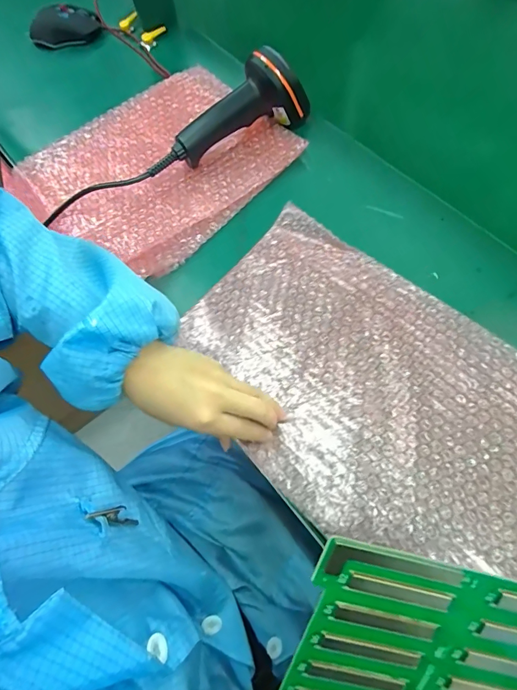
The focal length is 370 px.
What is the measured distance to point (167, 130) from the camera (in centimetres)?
48.3

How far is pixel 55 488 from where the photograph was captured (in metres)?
0.25

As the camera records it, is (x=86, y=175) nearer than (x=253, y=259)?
No

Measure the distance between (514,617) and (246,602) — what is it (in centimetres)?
31.8

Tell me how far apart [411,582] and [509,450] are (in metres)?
0.21

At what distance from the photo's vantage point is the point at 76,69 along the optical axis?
61.4 centimetres

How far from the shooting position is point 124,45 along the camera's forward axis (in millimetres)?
585

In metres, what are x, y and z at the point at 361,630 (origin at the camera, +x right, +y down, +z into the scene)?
(0.050, 0.138, 0.178)

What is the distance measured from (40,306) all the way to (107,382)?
0.07 meters

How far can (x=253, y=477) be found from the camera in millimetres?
484

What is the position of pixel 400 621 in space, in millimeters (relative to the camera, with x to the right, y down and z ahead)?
(68, 132, 177)

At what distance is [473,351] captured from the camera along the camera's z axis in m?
0.35

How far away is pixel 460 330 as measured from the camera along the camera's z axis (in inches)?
14.20

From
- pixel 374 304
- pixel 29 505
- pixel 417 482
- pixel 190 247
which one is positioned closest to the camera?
pixel 29 505

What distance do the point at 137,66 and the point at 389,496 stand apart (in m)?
0.73

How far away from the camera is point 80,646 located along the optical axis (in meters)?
0.19

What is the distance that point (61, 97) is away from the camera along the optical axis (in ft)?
2.16

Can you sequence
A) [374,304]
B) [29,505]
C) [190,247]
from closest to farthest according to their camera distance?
1. [29,505]
2. [374,304]
3. [190,247]

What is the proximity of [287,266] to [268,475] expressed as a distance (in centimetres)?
21.7

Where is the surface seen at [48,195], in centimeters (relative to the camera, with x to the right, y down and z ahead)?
(-25.4, -18.1, 44.8)

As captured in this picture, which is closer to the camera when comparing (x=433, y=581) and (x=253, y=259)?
(x=433, y=581)

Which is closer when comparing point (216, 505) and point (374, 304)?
point (374, 304)

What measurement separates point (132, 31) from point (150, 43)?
5.7 cm
